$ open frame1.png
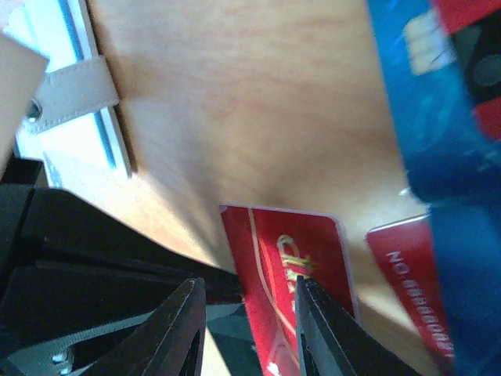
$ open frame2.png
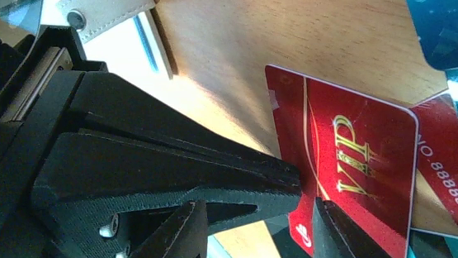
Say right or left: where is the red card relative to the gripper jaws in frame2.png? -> right
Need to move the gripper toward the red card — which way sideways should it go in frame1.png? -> right
